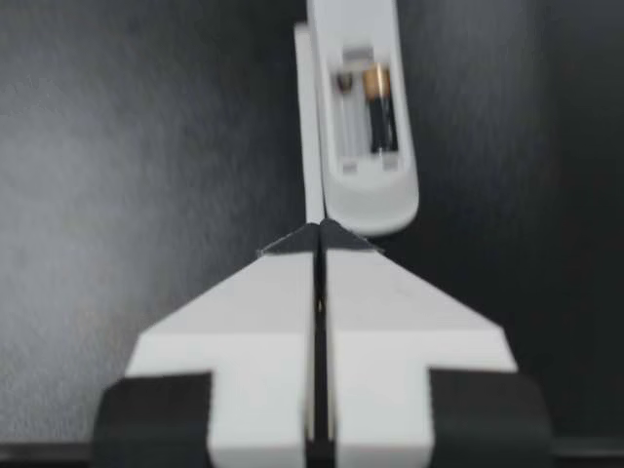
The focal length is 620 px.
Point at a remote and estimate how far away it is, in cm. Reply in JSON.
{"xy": [366, 186], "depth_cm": 30.3}
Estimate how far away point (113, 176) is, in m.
0.336
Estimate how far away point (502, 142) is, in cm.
32.8
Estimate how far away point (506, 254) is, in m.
0.315
